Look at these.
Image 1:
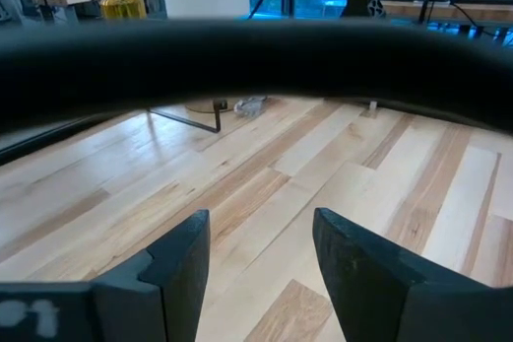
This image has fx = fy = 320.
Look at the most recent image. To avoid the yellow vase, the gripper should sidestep right.
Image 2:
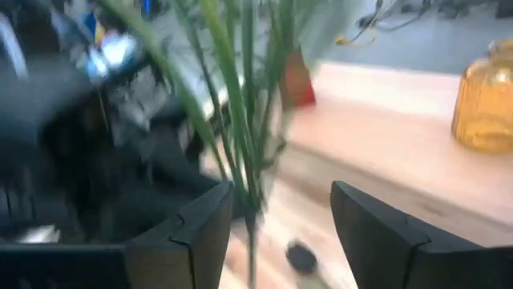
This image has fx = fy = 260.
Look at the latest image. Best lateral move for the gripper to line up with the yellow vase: right.
